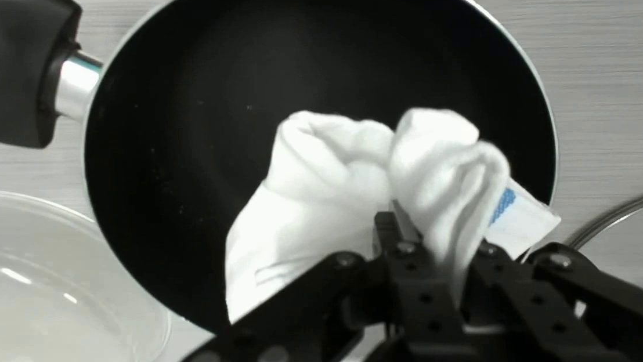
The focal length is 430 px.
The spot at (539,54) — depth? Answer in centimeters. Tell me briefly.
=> From the lens, the spot at (539,54) is about 28.6 cm away.
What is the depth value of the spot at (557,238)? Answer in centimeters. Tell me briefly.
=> The z-distance from the camera to the spot at (557,238) is 36.7 cm.
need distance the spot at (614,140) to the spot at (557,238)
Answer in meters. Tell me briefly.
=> The spot at (557,238) lies at a distance from the spot at (614,140) of about 0.097 m.
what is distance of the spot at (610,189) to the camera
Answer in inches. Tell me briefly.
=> Relative to the camera, the spot at (610,189) sits at a depth of 13.4 in.
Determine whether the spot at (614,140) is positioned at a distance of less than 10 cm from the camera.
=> No
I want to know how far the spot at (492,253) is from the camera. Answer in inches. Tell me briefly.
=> The spot at (492,253) lies at roughly 5.0 in from the camera.
